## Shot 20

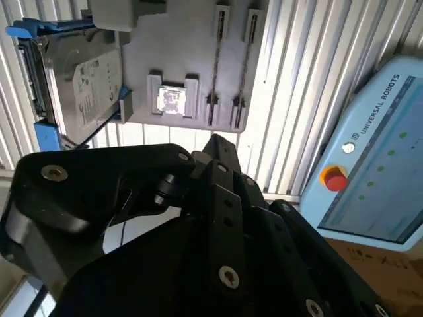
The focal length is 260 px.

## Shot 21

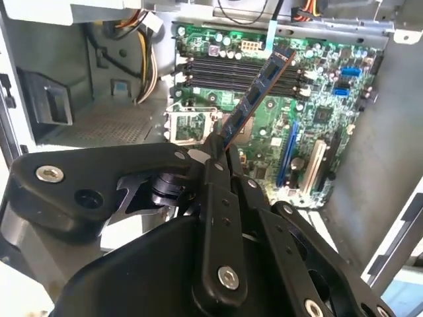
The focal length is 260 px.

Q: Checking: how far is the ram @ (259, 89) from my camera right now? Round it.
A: 6 inches
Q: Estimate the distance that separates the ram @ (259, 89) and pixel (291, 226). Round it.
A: 3 inches
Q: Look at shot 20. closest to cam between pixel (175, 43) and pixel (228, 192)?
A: pixel (228, 192)
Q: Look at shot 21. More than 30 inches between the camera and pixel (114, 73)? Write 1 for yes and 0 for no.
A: 0
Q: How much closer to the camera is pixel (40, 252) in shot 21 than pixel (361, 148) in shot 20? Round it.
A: 11 inches
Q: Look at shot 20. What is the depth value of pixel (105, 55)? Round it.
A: 11 inches
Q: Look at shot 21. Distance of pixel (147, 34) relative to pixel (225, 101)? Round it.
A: 5 inches
